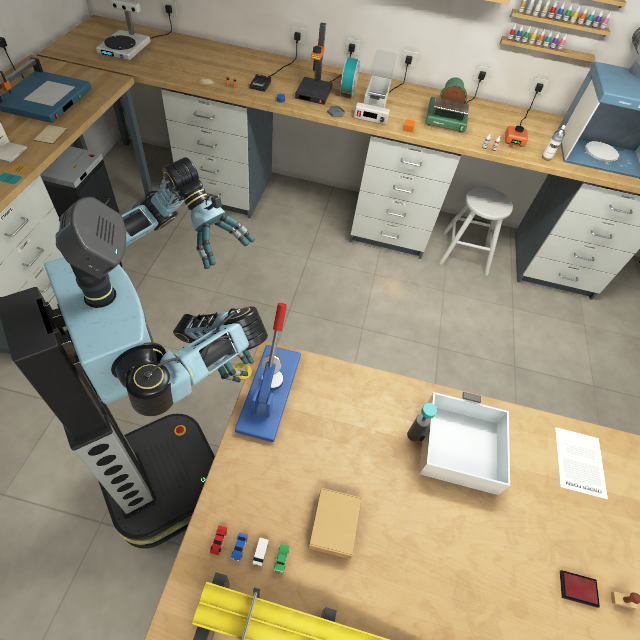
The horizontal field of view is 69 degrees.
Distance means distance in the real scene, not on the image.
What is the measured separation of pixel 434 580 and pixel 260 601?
19.28 inches

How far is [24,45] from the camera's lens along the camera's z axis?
2519 millimetres

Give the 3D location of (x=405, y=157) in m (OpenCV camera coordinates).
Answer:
(0.473, -0.898, 2.574)

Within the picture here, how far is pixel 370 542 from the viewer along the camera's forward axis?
132.1cm

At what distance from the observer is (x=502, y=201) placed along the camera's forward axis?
287.7 centimetres

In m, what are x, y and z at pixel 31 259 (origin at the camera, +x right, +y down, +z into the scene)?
(-1.325, -0.278, 2.139)

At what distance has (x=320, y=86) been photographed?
2603 millimetres

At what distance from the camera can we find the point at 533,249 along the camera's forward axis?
115.87 inches

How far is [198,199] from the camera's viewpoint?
3.804 feet

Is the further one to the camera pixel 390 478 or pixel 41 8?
pixel 41 8

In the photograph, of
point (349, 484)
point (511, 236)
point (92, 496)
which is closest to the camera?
point (349, 484)

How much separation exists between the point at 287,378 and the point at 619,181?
2.050 metres

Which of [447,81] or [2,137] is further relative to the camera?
[447,81]

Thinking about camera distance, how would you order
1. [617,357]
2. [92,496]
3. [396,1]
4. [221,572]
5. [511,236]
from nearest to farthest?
[221,572], [92,496], [396,1], [617,357], [511,236]

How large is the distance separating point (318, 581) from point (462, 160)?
275.6 centimetres

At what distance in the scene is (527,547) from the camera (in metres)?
1.356

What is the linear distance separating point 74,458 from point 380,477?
4.855ft

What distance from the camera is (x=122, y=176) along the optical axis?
3344 mm

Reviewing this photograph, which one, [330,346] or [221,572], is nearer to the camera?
[221,572]

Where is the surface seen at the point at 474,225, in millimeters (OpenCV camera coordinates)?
(1132, -692, 3412)

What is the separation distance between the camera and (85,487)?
2050 mm

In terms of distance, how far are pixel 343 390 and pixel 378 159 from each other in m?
1.550

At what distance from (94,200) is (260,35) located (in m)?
2.392
